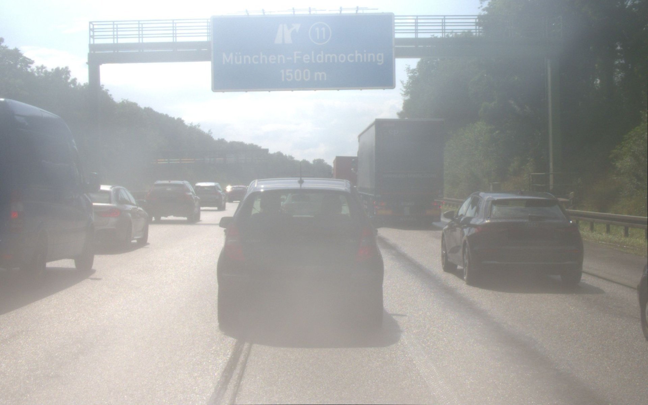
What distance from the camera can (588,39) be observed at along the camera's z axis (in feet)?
191

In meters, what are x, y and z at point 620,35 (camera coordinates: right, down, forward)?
(15.01, -8.14, 58.08)

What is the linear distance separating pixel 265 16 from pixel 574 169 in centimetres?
1736

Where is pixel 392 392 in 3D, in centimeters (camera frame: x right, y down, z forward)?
(52, 141, 849)

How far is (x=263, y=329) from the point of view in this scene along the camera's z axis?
38.7ft

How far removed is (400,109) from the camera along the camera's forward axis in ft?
140

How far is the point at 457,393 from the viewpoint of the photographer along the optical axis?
8465 mm

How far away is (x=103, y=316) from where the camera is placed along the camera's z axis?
527 inches

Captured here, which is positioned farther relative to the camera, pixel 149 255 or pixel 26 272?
pixel 149 255

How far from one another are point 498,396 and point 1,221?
28.6ft

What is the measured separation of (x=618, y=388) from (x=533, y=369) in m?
0.87

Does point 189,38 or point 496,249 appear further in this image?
point 189,38

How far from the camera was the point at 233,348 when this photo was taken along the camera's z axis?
35.5 feet

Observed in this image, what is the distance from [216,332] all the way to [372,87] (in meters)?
39.3

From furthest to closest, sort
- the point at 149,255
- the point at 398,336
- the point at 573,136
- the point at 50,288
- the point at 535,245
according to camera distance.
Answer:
the point at 573,136 > the point at 149,255 > the point at 535,245 > the point at 50,288 > the point at 398,336

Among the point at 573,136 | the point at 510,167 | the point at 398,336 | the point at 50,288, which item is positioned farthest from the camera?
the point at 510,167

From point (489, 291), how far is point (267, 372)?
7.70 meters

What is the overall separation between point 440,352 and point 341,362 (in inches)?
41.6

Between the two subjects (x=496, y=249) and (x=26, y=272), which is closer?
(x=26, y=272)

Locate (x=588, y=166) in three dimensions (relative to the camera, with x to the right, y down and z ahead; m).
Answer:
(12.74, -1.53, 55.21)

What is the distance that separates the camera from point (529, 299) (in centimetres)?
1546

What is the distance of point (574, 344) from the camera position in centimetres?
1131

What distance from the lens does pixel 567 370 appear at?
30.9 feet
